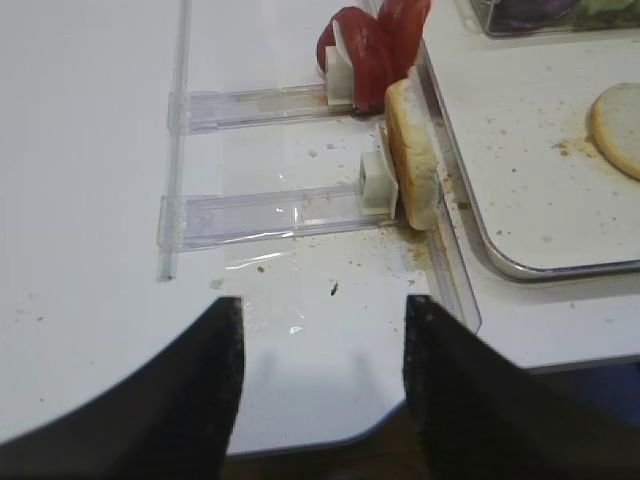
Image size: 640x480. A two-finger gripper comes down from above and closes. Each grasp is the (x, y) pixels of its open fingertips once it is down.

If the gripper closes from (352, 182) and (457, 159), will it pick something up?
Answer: Yes

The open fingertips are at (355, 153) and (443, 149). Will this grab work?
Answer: Yes

